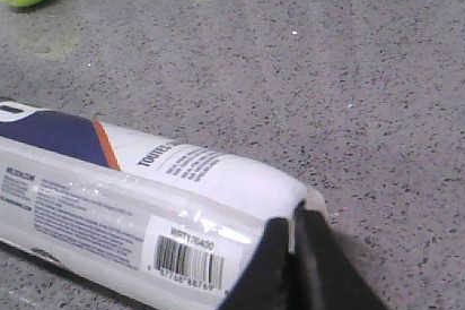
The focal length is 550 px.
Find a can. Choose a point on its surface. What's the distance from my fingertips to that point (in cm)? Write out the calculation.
Where the fingertips would meet: at (299, 256), depth ≈ 11.7 cm
Can: at (157, 218), depth ≈ 23.1 cm
Forward = object depth − fingertip depth = 23.1 − 11.7 = 11.4 cm
Right of the fingertips ≈ -5.6 cm
Down from the fingertips ≈ 1.6 cm
Total distance = √(forward² + right² + down²) = √(11.4² + (-5.6)² + 1.6²) = 12.8 cm
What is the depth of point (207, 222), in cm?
22.2
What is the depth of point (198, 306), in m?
0.221
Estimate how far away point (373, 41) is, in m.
0.423
